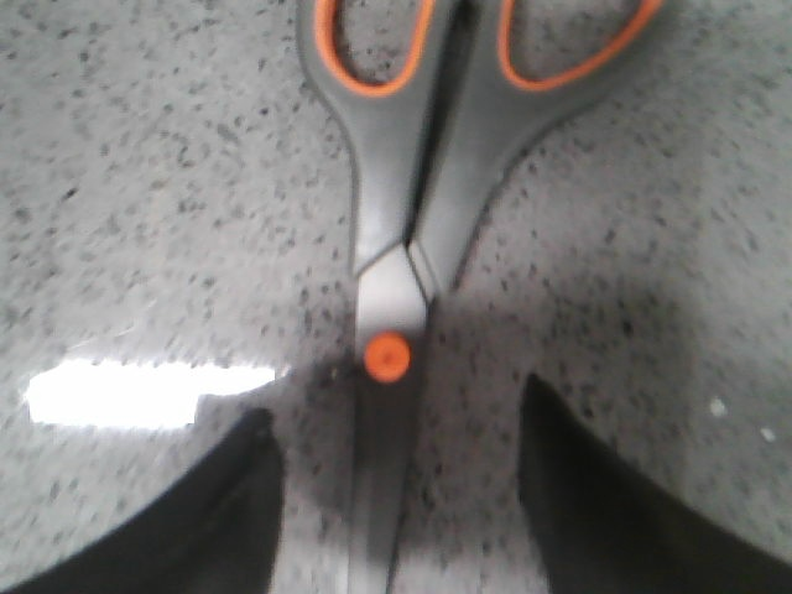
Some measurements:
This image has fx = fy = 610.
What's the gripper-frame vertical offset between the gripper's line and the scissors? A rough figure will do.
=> Up 33 millimeters.
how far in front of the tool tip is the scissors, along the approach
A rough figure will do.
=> 31 millimeters.
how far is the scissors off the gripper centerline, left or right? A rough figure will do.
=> Right 1 millimeter.
